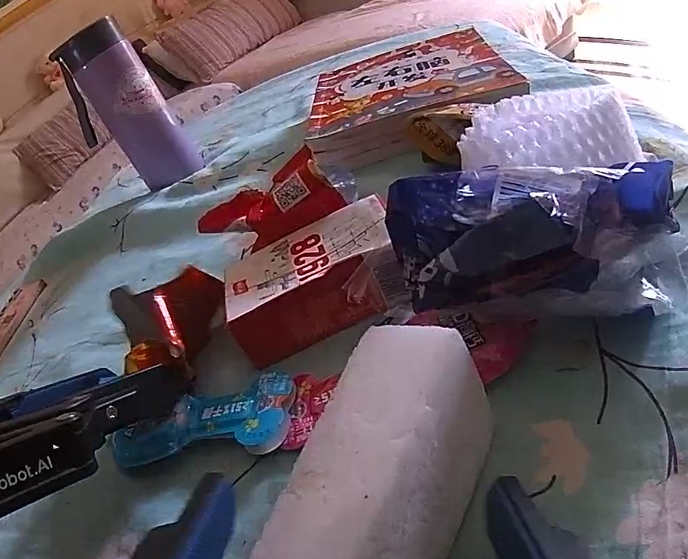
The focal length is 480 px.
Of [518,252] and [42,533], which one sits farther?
[42,533]

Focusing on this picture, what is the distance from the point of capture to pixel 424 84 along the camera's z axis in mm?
330

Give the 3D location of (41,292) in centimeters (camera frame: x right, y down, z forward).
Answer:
(-32.4, 0.1, 43.5)

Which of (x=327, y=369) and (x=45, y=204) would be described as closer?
(x=327, y=369)

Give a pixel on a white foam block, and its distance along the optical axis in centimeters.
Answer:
(386,485), 9.3 centimeters

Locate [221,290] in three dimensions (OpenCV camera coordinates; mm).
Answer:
(-58, 4, 219)

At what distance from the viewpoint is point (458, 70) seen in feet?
1.103

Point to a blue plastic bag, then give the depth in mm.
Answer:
[531,237], 131 mm

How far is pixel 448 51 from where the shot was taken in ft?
1.237

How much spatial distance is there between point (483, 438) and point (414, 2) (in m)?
1.755

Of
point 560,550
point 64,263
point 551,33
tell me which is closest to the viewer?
point 560,550

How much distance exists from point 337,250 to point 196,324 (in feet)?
0.233

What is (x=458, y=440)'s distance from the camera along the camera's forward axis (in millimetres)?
112

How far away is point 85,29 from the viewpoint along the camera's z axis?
34.4cm

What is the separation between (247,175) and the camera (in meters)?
0.383

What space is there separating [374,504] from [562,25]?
5.979ft

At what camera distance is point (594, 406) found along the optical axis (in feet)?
0.441

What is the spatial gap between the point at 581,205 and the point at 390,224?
62 millimetres

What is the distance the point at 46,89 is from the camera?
181.1cm
